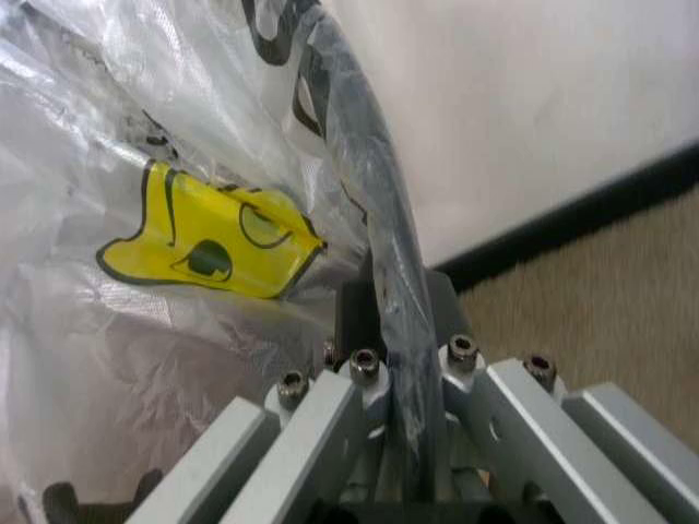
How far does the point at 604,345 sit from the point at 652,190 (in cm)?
16.5

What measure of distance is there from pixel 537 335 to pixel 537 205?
0.402ft

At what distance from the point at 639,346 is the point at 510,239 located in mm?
161

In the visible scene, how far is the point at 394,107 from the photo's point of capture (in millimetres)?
379

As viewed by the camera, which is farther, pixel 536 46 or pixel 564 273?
pixel 564 273

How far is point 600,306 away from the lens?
0.414m

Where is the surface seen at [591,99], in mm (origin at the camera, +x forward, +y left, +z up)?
(382, -268, 134)

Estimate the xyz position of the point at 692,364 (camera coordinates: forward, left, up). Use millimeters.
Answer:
(366, -363, -78)

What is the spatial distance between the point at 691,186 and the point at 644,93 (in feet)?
0.422

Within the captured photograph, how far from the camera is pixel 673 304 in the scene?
1.255ft

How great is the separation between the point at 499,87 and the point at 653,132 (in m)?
0.195

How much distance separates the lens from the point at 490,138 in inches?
15.78

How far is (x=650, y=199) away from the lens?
0.431 metres

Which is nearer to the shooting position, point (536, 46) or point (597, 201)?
point (536, 46)

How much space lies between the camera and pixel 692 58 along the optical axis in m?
0.364

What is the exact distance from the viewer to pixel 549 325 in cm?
43.3

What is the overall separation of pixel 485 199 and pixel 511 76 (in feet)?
0.366

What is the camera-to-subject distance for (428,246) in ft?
1.541

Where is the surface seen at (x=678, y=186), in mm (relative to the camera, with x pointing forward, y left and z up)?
(428, -408, 71)

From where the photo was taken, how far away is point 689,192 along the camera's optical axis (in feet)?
1.402
